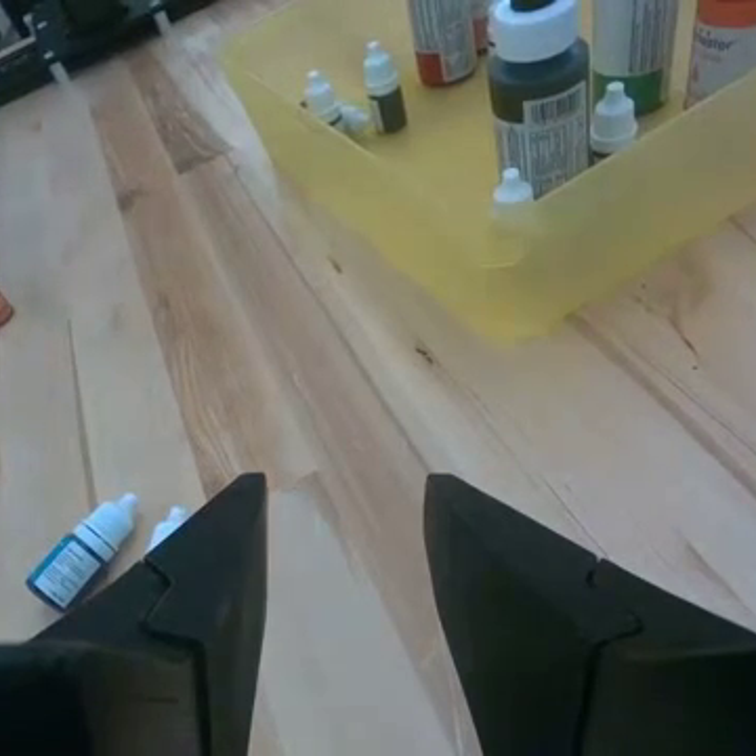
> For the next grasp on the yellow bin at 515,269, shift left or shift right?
Right.
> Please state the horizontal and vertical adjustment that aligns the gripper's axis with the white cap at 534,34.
Right: 7.7 centimetres and up: 8.6 centimetres.
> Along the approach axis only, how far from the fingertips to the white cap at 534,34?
Around 17.0 centimetres.
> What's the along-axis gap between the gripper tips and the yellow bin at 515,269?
Around 13.3 centimetres.
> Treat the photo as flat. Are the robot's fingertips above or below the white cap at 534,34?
Below.
